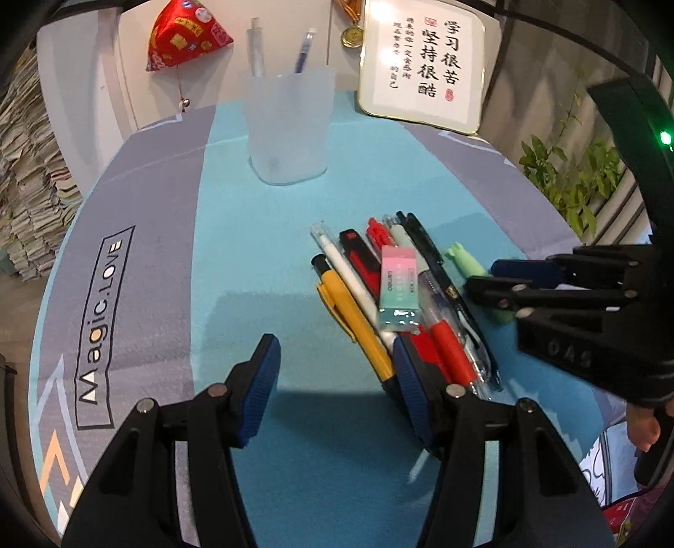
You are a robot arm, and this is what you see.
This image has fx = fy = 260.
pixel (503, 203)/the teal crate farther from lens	no teal crate in view
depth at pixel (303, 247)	0.167 m
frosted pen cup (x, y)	(289, 130)
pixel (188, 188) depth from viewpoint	0.199 m
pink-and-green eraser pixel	(398, 287)
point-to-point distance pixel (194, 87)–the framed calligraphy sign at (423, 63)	0.525 m
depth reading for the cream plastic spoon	not in frame
